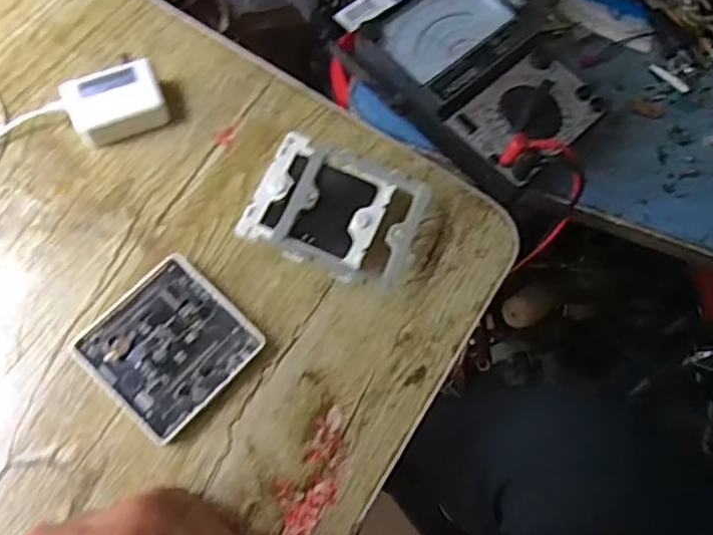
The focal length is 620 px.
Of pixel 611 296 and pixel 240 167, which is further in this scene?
pixel 611 296

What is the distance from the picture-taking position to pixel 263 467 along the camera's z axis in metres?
0.379

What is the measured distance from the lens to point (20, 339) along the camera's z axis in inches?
15.26

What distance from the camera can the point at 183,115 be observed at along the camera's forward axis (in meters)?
0.458

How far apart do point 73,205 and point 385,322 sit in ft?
0.753

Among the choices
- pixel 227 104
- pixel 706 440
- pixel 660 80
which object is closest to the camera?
pixel 227 104

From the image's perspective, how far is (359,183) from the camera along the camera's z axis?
0.418 metres

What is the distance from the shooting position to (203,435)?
0.383 m

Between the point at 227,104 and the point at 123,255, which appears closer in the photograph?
the point at 123,255

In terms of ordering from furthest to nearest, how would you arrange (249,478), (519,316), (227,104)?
(519,316)
(227,104)
(249,478)

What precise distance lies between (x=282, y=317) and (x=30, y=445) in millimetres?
168

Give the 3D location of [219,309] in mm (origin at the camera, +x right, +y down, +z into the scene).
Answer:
(-88, 27, 398)

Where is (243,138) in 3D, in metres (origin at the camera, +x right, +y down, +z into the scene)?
(-0.083, -0.095, 0.455)

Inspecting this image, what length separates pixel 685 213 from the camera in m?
0.478

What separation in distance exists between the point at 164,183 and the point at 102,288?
0.283 ft

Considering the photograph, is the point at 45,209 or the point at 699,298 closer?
the point at 45,209

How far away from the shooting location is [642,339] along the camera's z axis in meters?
0.819

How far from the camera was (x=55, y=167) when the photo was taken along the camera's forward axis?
0.434 meters

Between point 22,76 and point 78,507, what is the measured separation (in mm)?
309

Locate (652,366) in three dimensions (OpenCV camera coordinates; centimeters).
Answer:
(38.5, 12.9, 82.0)

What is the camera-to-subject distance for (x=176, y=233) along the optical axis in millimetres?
424

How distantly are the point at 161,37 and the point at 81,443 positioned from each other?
30.2 cm

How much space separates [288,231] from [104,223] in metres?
0.133
